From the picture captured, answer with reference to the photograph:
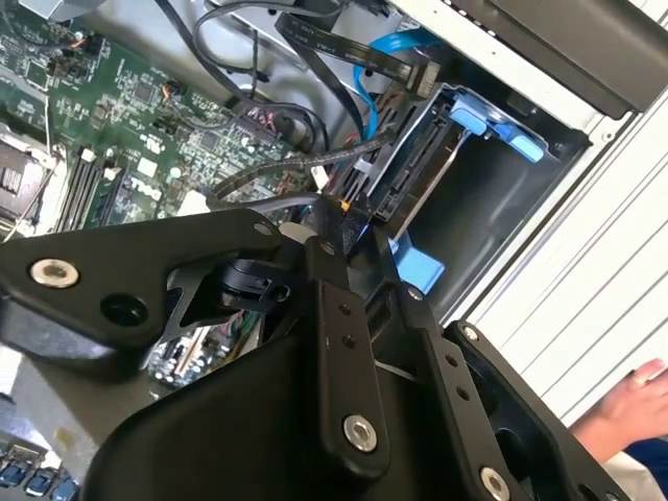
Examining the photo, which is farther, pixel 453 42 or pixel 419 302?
pixel 453 42

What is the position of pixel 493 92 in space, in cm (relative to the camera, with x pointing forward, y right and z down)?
(18.3, 7.1, -7.0)

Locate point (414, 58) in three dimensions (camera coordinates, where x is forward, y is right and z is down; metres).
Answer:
(0.175, 0.035, -0.081)

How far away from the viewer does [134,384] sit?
0.228 ft

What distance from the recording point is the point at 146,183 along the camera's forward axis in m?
0.345

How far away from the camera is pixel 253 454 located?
0.062 m

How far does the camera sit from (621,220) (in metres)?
0.363

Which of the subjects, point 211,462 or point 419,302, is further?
point 419,302

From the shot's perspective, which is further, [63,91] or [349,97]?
[63,91]

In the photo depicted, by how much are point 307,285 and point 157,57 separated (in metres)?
0.296

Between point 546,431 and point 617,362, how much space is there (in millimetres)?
430

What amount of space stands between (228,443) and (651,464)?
2.846 ft

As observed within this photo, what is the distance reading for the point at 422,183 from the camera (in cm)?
19.8

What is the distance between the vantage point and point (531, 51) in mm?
161

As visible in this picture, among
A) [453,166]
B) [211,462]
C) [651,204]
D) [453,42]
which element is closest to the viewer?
[211,462]

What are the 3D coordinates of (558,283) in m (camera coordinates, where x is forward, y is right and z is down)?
(0.391, 0.216, 0.033)

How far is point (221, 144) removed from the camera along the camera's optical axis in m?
0.329

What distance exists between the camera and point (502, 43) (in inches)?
6.31

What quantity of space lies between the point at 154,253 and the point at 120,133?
0.296 metres

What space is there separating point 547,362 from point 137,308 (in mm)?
454

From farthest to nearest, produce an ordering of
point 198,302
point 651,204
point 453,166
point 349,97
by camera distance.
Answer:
point 651,204
point 453,166
point 349,97
point 198,302

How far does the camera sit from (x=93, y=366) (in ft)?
0.216

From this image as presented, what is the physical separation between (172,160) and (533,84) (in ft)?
0.893
